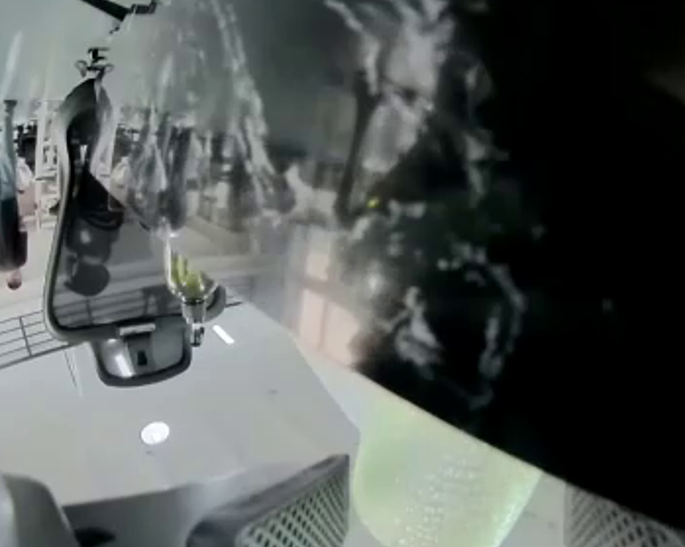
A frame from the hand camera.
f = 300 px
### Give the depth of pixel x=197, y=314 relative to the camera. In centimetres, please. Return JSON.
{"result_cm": 36.1}

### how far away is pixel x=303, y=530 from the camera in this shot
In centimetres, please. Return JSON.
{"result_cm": 5.9}

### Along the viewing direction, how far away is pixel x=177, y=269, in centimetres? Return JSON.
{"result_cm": 33.0}

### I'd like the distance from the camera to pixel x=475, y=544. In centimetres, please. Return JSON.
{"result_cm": 5.3}

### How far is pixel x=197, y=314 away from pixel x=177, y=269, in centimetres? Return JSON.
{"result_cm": 6.1}

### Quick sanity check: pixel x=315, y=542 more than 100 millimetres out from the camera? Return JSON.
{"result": false}

